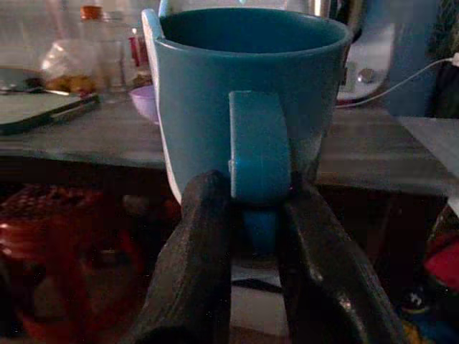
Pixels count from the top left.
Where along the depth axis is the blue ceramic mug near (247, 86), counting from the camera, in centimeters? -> About 8.2 centimeters.
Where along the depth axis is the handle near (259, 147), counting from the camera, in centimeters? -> About 7.2 centimeters.
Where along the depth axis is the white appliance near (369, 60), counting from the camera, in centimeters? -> About 65.3 centimeters.
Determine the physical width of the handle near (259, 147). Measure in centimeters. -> About 1.5 centimeters.
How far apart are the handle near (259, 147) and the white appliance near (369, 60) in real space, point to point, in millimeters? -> About 699 millimeters.
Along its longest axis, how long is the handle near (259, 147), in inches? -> About 1.3 inches.
